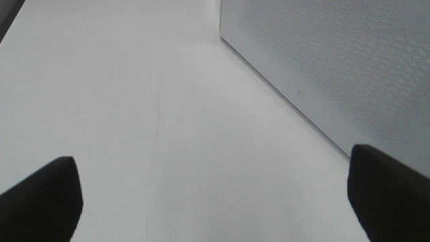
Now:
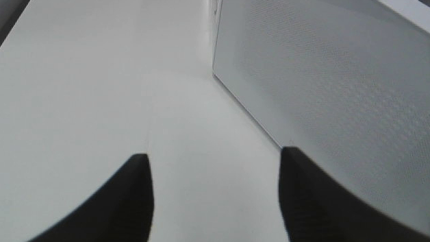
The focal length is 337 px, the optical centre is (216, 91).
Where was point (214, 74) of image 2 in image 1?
[221, 37]
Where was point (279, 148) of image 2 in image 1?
[292, 105]
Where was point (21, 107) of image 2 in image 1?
[35, 76]
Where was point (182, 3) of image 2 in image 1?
out of view
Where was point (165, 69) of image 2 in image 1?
[172, 36]
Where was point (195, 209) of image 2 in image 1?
[208, 161]
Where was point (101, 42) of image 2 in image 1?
[109, 14]
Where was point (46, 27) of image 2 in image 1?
[54, 3]
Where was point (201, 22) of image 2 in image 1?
out of view
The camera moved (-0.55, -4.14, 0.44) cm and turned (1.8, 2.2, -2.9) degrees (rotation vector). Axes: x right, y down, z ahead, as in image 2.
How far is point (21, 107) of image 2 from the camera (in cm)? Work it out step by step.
In image 1: (35, 76)
Lens distortion: small
With the camera's turn undone = (35, 76) rotated by (-1.8, -2.2, 2.9) degrees = (19, 77)
Disparity in y = 77 - 107 = -30 px
Pixels from centre = 77 - 91 = -14 px
Depth = (focal length * move down - pixels from centre * move ahead) / disparity = (337 * (-4.14) - (-14) * 0.44) / (-30) = (-1395.18 - (-6.16)) / (-30) = -1389.02 / (-30) = 46.3 cm
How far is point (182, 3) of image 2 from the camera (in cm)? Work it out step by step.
In image 1: out of view, so can't triangulate
Depth ≈ 68.5 cm
